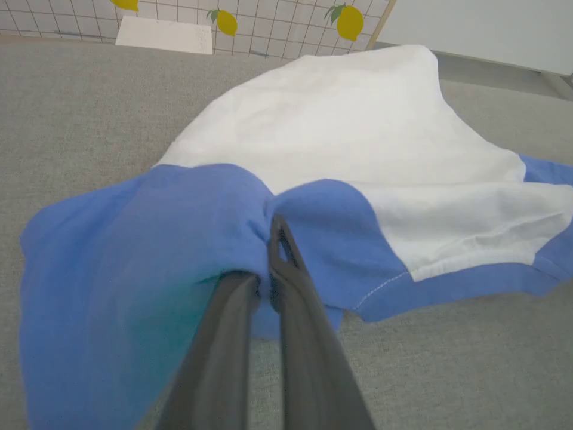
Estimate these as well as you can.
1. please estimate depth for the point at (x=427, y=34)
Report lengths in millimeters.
approx. 1105 mm
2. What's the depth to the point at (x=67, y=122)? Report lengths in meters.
approx. 0.224 m
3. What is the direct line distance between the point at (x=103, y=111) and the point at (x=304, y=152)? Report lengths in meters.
approx. 0.181 m
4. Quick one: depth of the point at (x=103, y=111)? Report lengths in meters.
approx. 0.238 m
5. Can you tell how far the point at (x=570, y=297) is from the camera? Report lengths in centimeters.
approx. 28.0 cm
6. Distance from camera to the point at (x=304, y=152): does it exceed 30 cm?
no
